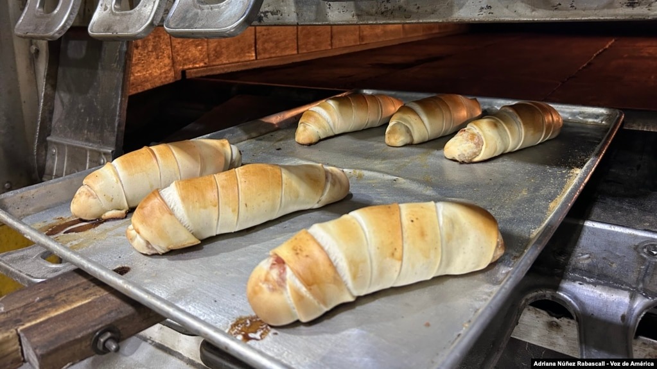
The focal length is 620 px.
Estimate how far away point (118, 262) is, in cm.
71.4
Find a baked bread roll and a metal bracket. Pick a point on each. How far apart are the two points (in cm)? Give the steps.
Baked bread roll: pixel (370, 257), depth ≈ 64.0 cm
Metal bracket: pixel (88, 104), depth ≈ 113.7 cm
Gap across the image ≈ 52.9 cm
Depth gap = 113.7 − 64.0 = 49.7 cm
Distance = √(gap across the image² + depth gap²) = √(52.9² + 49.7²) = 72.6 cm
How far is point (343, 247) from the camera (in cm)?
63.6
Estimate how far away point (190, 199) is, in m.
0.74
